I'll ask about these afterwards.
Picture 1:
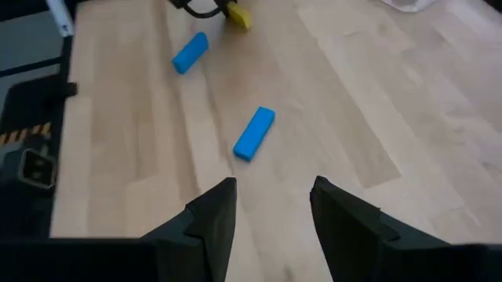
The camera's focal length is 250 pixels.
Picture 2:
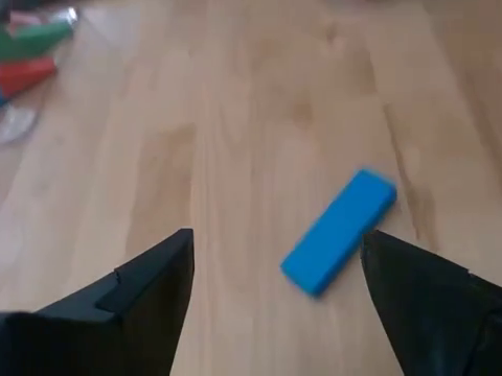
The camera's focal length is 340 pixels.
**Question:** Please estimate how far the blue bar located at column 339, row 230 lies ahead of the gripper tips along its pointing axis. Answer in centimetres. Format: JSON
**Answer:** {"value_cm": 7.1}

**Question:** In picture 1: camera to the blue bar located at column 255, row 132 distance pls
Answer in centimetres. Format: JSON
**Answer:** {"value_cm": 33.0}

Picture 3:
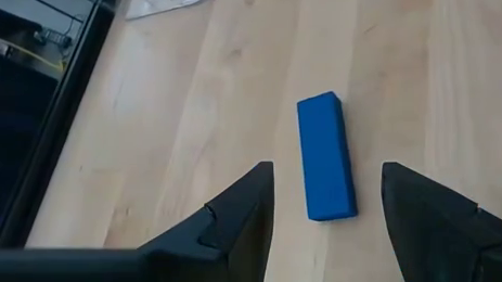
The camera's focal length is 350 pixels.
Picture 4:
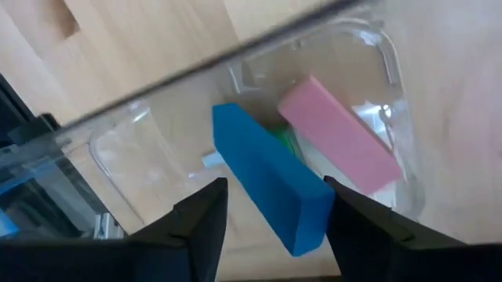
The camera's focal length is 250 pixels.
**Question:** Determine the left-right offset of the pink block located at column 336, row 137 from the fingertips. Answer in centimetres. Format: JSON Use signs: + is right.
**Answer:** {"right_cm": 3.5}

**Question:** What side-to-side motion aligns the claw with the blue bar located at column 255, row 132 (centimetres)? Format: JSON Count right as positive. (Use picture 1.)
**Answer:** {"right_cm": -0.7}

